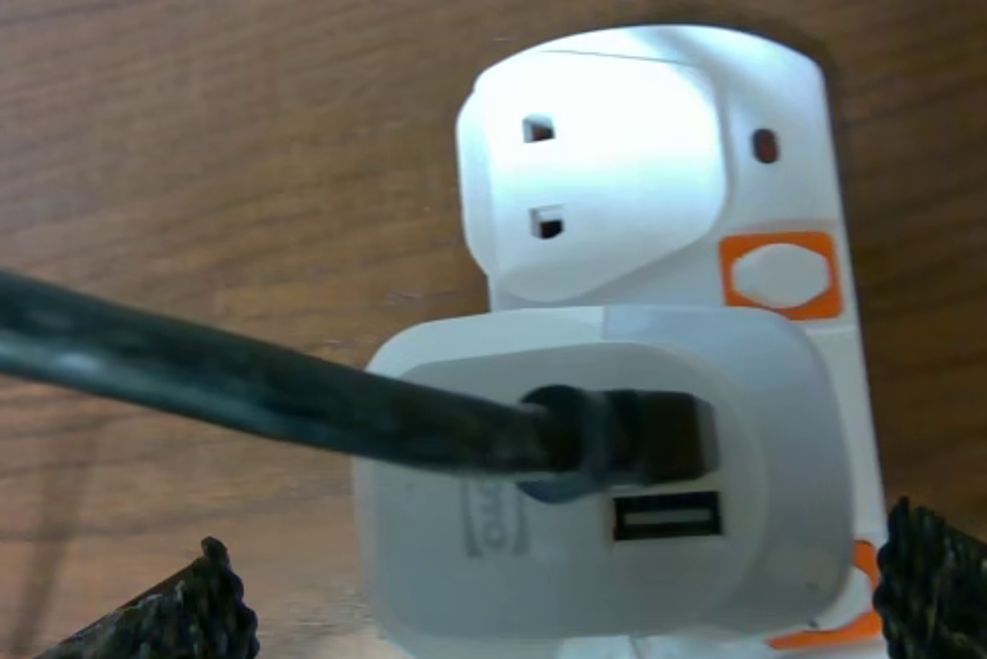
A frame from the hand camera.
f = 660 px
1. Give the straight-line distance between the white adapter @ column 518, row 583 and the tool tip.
0.014 meters
